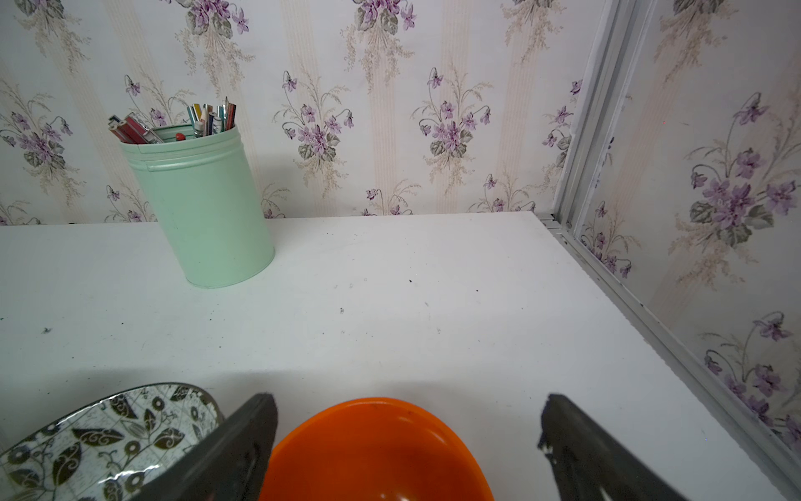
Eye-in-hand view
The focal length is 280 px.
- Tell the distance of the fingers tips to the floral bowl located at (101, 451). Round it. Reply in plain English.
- I'd put it at 19 cm.
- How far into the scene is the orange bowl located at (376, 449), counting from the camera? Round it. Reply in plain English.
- The camera is 16 cm from the orange bowl located at (376, 449).
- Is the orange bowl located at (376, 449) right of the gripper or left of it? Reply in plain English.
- Easy: left.
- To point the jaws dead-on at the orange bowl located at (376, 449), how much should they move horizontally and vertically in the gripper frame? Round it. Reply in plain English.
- To center the orange bowl located at (376, 449) on the tool axis, the gripper moves 2 cm to the left and 8 cm down.
